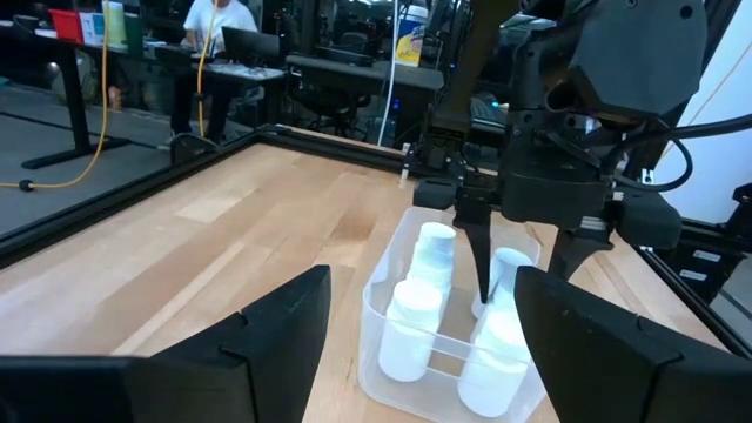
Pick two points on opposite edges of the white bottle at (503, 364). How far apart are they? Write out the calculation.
Real span: about 3.7 cm
Endpoints: (470, 352), (525, 372)
Span in pixels = sqrt((525 - 470)^2 + (372 - 352)^2) = 59 px
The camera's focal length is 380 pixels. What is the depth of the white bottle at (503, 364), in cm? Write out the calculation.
Depth = focal length * real span / span in pixels = 380 * 3.7 / 59 = 23.8 cm
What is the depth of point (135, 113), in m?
3.760
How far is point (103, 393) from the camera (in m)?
0.036
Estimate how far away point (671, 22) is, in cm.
18.8
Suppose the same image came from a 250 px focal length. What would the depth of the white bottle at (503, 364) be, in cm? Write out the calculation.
Depth = focal length * real span / span in pixels = 250 * 3.7 / 59 = 15.7 cm
